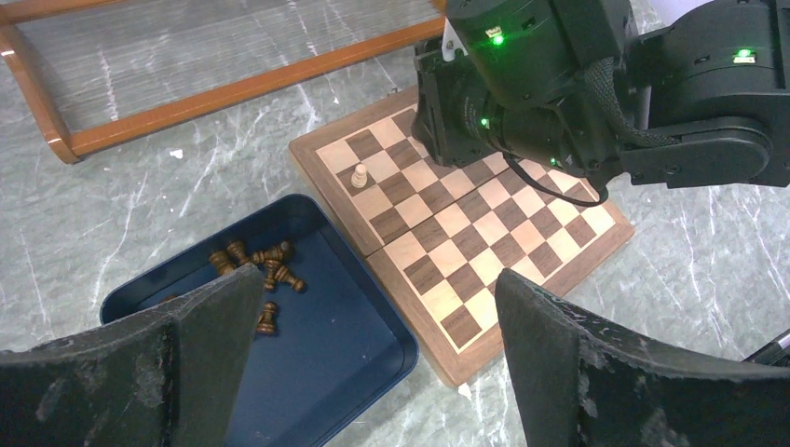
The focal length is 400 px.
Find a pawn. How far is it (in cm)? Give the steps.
Location: (283, 277)
Endpoints: (276, 271), (303, 286)
Size in pixels = sqrt((303 - 276)**2 + (286 - 271)**2) = 31 px
Real size ~ 2.8 cm
Distance = focal length * real size / size in pixels = 400 * 2.8 / 31 = 36.1 cm
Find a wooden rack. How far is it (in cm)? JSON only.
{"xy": [74, 144], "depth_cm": 36.2}
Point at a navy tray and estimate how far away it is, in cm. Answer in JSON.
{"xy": [321, 370], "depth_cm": 35.9}
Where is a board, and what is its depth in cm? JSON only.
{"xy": [442, 223], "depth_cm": 41.3}
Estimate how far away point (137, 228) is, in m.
0.37
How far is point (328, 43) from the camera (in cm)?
49.9
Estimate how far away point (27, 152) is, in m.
0.37
